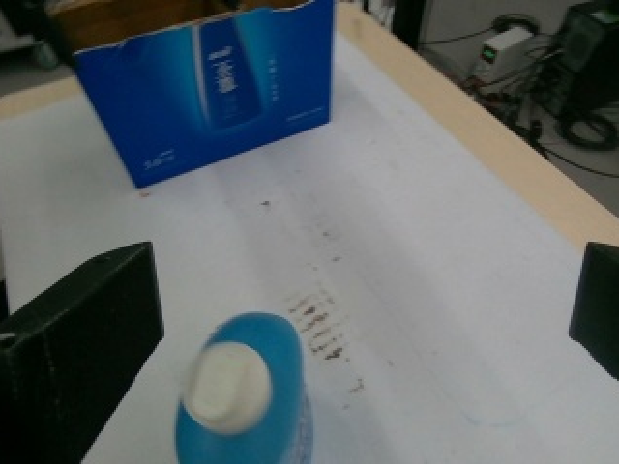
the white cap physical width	31 millimetres
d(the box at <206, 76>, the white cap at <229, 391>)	336 millimetres
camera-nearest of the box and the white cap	the white cap
